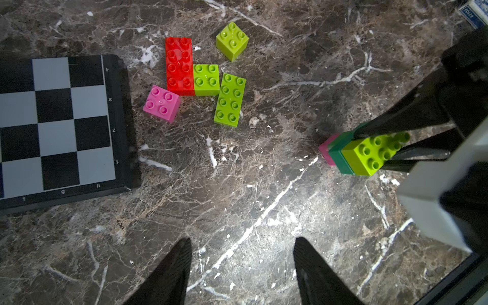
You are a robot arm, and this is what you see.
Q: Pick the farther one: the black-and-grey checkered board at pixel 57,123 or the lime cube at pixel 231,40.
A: lime cube
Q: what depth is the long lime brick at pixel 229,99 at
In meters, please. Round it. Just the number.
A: 0.23
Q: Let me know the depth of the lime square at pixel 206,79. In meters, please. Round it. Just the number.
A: 0.21
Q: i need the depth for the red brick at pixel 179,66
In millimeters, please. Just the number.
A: 209
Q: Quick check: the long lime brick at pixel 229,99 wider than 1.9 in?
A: No
